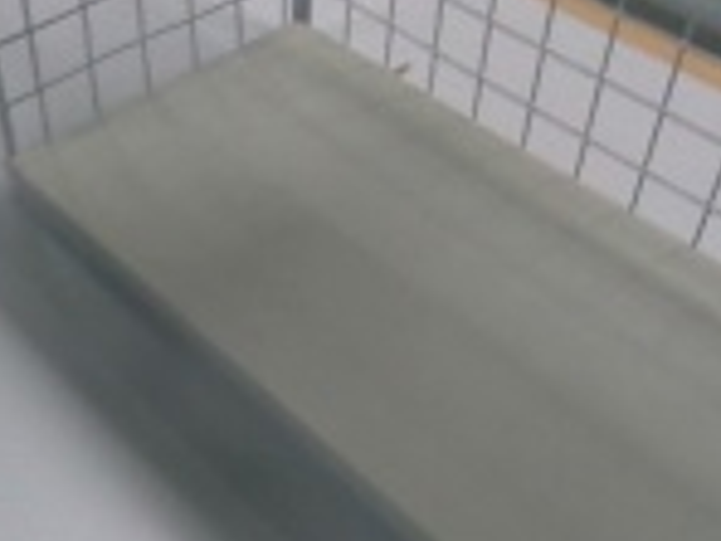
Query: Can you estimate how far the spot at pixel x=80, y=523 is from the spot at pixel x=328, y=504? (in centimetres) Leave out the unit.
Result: 7.3
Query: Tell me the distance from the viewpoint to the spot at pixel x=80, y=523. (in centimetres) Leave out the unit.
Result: 30.5
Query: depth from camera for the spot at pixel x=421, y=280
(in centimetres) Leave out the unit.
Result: 36.2
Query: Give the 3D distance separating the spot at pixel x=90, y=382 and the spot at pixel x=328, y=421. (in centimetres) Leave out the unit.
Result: 8.3
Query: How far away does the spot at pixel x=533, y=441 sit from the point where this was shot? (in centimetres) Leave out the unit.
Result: 31.6
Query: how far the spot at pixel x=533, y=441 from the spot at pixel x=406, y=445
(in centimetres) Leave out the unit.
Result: 3.7
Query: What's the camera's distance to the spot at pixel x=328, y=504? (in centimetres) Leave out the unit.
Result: 31.4
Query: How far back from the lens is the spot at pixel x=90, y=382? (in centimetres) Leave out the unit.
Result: 34.2
